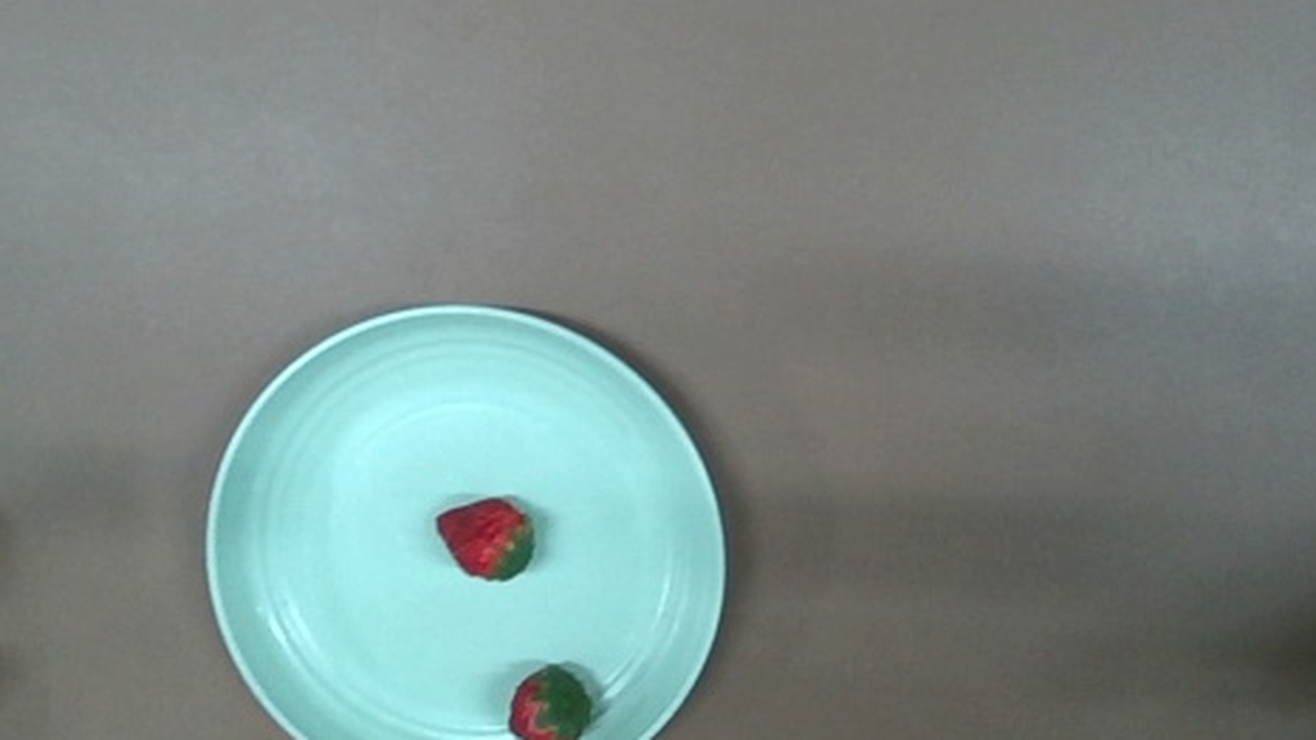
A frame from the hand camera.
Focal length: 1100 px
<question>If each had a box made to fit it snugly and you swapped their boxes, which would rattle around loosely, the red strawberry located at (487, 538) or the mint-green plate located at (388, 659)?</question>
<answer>the red strawberry</answer>
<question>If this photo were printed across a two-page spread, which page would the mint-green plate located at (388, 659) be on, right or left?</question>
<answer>left</answer>
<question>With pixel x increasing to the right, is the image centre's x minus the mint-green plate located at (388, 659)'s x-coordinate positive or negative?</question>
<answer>positive</answer>
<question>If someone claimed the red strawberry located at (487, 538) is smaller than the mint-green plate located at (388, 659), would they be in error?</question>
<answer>no</answer>
